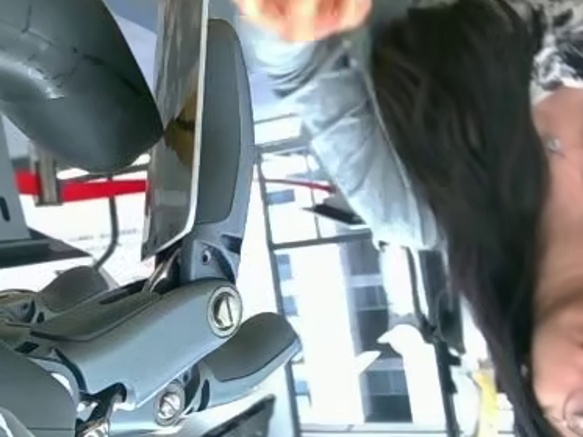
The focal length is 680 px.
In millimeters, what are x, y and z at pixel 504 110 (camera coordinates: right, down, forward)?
(195, -104, 683)

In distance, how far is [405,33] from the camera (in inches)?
27.59

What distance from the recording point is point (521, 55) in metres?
0.687

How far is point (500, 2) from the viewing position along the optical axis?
2.264 feet

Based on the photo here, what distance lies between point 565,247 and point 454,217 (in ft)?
0.327

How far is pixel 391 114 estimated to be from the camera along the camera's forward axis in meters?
0.706

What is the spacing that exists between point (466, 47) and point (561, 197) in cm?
16.9

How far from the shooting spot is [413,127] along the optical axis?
0.696 metres

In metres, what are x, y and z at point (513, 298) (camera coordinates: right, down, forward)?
(0.209, 0.077, 0.717)

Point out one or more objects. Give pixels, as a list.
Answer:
- thin card [183, 74]

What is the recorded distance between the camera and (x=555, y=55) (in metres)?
0.691

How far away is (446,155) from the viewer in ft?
2.274

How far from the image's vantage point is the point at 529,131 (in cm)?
69.6

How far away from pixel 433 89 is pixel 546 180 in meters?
0.139
